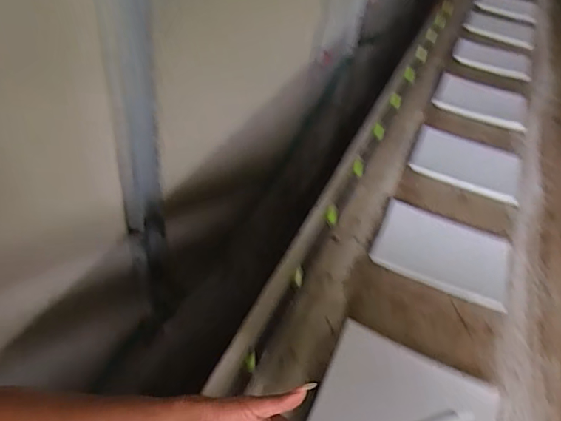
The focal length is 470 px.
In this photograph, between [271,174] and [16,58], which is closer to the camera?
[16,58]

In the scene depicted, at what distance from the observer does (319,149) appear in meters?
1.705

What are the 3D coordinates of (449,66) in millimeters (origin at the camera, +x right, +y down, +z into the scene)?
(550, -470, 1495)

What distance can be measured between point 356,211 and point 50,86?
0.641 m

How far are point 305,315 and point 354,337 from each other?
0.333ft

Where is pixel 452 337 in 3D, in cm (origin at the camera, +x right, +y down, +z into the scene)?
(31.3, 23.1, 83.9)

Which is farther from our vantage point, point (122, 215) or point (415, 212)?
point (415, 212)

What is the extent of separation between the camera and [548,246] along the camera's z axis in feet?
3.332

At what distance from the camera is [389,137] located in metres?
1.211

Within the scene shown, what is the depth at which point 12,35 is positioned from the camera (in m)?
0.570

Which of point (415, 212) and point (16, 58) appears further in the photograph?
point (415, 212)

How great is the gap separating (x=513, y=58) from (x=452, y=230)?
36.62 inches

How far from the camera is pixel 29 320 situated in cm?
77.8

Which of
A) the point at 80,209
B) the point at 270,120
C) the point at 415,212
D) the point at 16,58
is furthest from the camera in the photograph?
the point at 270,120

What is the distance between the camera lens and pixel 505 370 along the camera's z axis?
2.564 feet

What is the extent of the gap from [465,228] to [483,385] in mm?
380

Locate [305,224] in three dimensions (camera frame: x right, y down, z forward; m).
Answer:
(0.055, 0.030, 1.005)

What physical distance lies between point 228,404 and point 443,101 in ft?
3.747

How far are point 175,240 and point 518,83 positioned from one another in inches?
45.92

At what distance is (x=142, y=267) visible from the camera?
104.3cm

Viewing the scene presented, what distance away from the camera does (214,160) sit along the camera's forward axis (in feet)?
4.166

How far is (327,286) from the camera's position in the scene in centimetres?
89.3

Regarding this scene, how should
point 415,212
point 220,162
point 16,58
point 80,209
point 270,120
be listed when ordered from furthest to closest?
point 270,120
point 220,162
point 415,212
point 80,209
point 16,58
